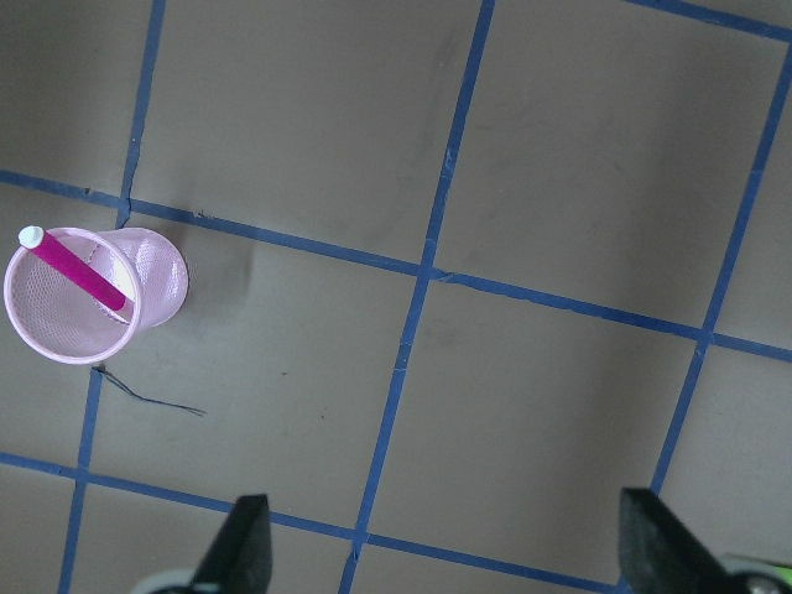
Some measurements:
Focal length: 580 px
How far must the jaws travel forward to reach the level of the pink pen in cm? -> 19.5
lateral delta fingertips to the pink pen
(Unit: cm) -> left: 23.3
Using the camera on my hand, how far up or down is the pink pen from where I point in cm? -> up: 7.2
